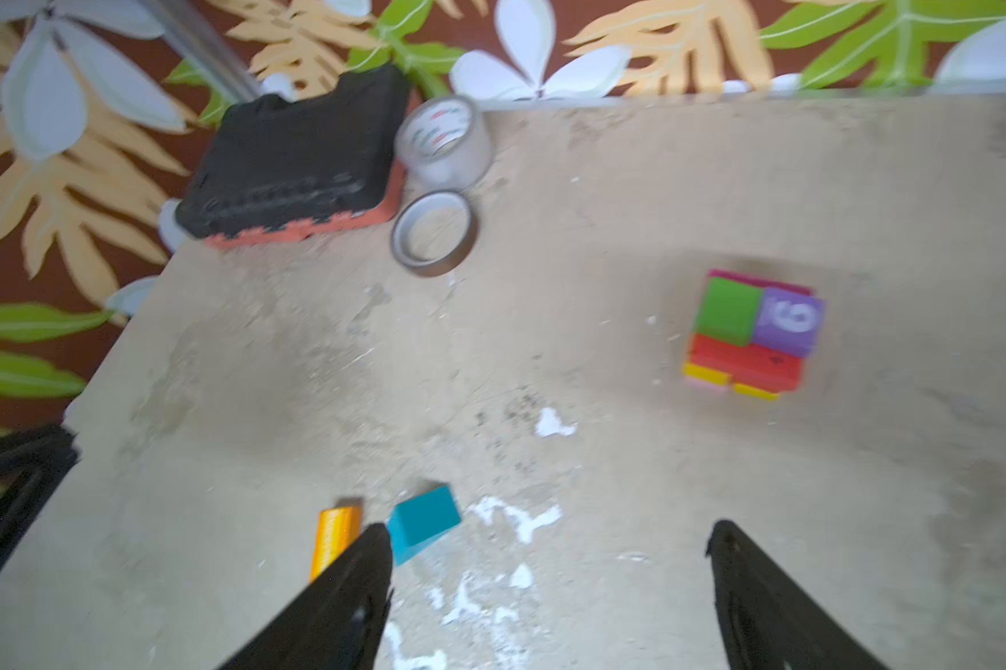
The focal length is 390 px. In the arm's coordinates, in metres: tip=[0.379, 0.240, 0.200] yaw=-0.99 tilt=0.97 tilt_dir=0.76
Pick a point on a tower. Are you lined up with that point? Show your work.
Tower: at (750, 335)
Spot straight below the gripper: (617, 540)
Gap right in the image ≈ 0.089 m
Gap up in the image ≈ 0.094 m
Image right, in the arm's axes = (cos(yaw), sin(yaw)) = (cos(-0.99), sin(-0.99)) = (0.549, -0.836)
Image up, in the arm's axes = (-sin(yaw), cos(yaw)) = (0.836, 0.549)
Move = gap right × image right + gap up × image up = 0.089 × (0.549, -0.836) + 0.094 × (0.836, 0.549) = (0.127, -0.023) m
New position = tip + move = (0.379, 0.240) + (0.127, -0.023) = (0.506, 0.217) m
Distance to move = √(0.127² + (-0.023)²) = 0.129 m
Lined up (within 0.02 m)? 0.129 ≥ 0.02, so no
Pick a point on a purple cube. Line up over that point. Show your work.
Purple cube: at (793, 321)
Spot straight below the gripper: (617, 540)
Gap right in the image ≈ 0.112 m
Gap up in the image ≈ 0.099 m
Image right, in the arm's axes = (cos(yaw), sin(yaw)) = (cos(-0.99), sin(-0.99)) = (0.549, -0.836)
Image up, in the arm's axes = (-sin(yaw), cos(yaw)) = (0.836, 0.549)
Move = gap right × image right + gap up × image up = 0.112 × (0.549, -0.836) + 0.099 × (0.836, 0.549) = (0.144, -0.039) m
New position = tip + move = (0.379, 0.240) + (0.144, -0.039) = (0.523, 0.201) m
Distance to move = √(0.144² + (-0.039)²) = 0.149 m
Lined up before moving (within 0.02 m)? 0.149 ≥ 0.02, so no
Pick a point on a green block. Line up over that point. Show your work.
Green block: at (727, 311)
Spot straight below the gripper: (617, 540)
Gap right in the image ≈ 0.080 m
Gap up in the image ≈ 0.110 m
Image right, in the arm's axes = (cos(yaw), sin(yaw)) = (cos(-0.99), sin(-0.99)) = (0.549, -0.836)
Image up, in the arm's axes = (-sin(yaw), cos(yaw)) = (0.836, 0.549)
Move = gap right × image right + gap up × image up = 0.080 × (0.549, -0.836) + 0.110 × (0.836, 0.549) = (0.136, -0.006) m
New position = tip + move = (0.379, 0.240) + (0.136, -0.006) = (0.515, 0.234) m
Distance to move = √(0.136² + (-0.006)²) = 0.136 m
Lined up before moving (within 0.02 m)? 0.136 ≥ 0.02, so no
